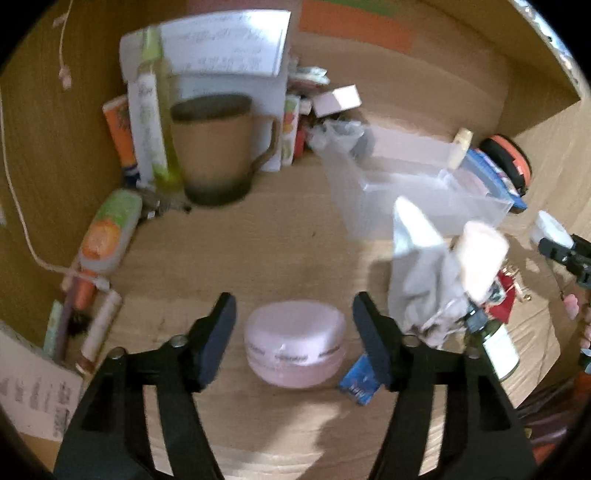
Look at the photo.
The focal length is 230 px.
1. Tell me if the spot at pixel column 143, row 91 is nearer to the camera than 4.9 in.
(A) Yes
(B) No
(B)
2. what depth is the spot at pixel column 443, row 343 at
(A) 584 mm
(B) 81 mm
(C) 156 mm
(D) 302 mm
(C)
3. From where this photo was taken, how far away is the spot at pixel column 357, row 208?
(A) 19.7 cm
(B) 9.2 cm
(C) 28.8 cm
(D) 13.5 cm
(A)
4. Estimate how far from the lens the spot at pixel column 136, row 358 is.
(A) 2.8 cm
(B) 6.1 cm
(B)
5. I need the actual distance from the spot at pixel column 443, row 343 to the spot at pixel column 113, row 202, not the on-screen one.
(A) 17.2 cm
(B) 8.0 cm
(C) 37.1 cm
(C)
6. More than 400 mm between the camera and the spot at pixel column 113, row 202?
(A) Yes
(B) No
(B)
